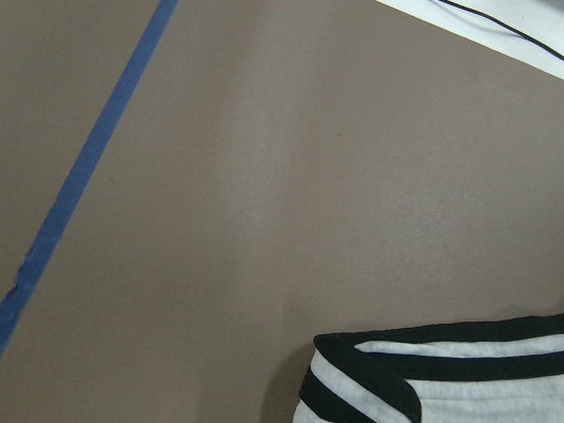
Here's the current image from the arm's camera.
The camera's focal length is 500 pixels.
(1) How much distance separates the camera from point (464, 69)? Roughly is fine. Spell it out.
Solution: Thirty-four centimetres
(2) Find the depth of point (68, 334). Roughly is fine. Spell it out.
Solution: Twenty-one centimetres
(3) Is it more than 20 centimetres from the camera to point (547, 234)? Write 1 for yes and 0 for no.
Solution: 1
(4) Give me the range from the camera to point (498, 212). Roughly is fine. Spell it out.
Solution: Thirty centimetres
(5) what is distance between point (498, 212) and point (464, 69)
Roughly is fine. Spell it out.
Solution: Ten centimetres
